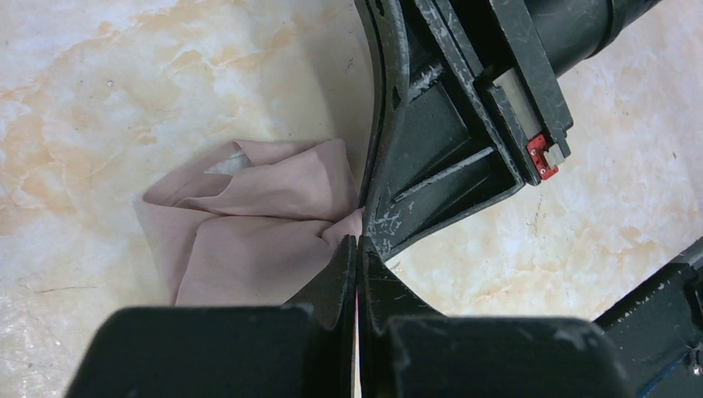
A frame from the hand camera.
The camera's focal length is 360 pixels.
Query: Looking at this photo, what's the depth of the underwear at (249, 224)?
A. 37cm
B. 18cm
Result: B. 18cm
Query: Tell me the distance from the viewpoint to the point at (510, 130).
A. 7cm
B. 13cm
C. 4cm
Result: B. 13cm
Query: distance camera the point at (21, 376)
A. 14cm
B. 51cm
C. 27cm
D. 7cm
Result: A. 14cm
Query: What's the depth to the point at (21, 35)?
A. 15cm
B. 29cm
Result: A. 15cm
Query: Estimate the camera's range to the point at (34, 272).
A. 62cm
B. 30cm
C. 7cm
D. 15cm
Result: D. 15cm
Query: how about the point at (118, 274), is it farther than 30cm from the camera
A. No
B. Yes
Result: A. No
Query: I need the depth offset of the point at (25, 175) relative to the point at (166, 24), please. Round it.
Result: -3cm.
